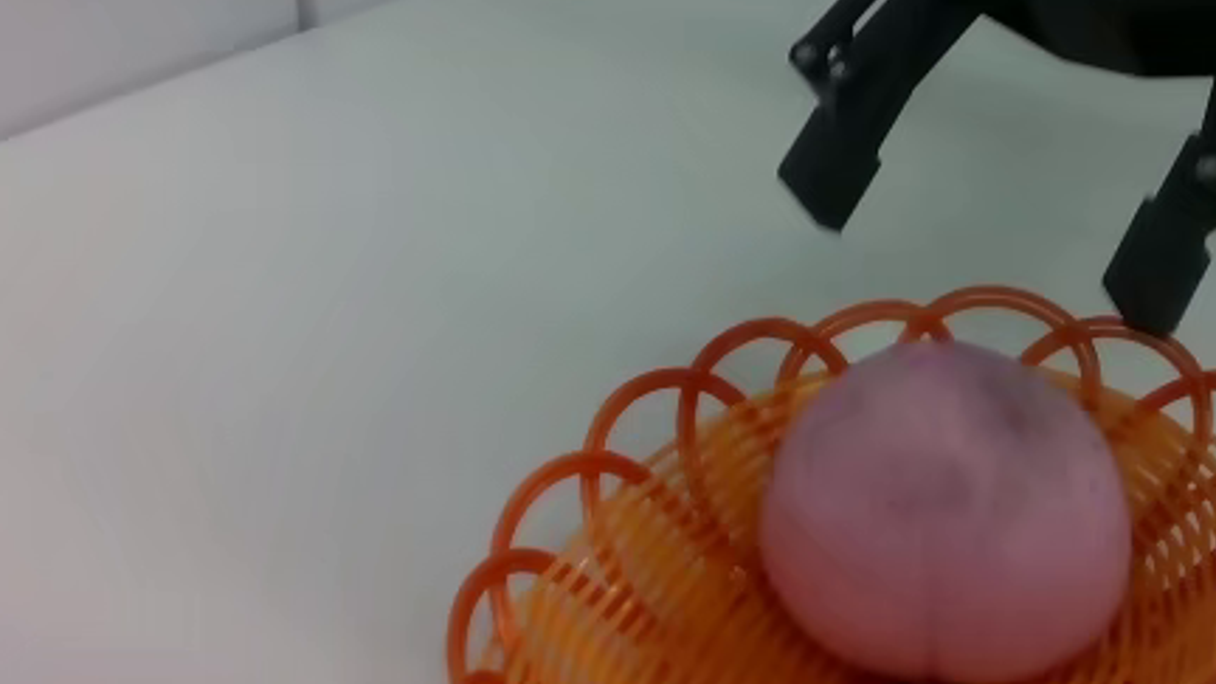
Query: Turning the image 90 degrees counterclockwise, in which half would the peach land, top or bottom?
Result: Top
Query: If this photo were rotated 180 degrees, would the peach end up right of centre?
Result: No
